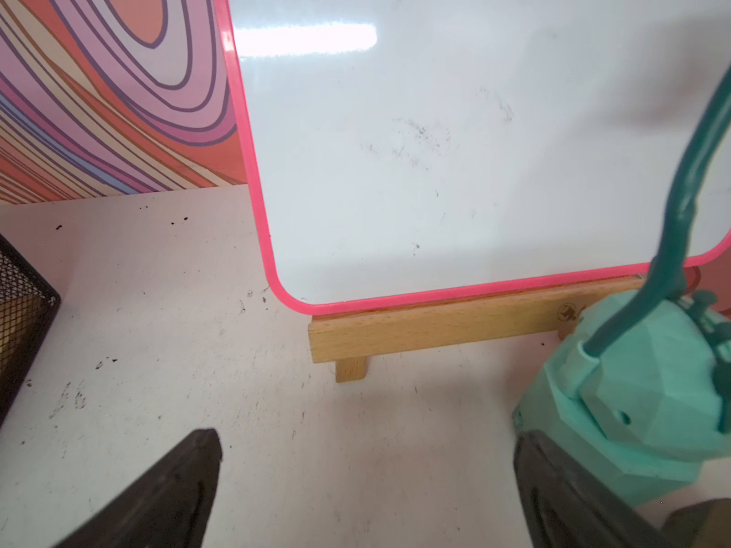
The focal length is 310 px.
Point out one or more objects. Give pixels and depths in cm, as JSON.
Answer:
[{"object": "wooden stand", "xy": [447, 322], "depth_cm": 17.0}, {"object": "glossy whiteboard", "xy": [471, 142], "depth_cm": 16.1}]

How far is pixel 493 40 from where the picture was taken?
148 millimetres

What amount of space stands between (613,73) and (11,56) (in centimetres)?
52.9

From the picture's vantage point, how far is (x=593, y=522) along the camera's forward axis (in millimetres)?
62

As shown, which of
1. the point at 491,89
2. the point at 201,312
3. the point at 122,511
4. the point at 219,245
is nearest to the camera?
the point at 122,511

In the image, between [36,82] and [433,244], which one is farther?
[36,82]

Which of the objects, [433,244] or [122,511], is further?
[433,244]

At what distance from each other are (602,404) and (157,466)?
13.7 centimetres

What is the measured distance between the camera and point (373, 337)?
0.555 ft

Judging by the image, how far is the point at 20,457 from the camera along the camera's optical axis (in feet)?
0.577

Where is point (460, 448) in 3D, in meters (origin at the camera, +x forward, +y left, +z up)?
(0.171, -0.053, -0.091)

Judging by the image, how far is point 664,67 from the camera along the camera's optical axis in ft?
0.520

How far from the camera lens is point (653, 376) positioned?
97mm

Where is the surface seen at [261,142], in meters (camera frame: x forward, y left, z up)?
(0.152, 0.051, 0.060)

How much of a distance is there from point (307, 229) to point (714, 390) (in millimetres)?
166

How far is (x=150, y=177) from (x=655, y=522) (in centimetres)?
54.0

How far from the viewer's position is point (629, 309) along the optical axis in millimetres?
95

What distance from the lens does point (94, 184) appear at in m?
0.401
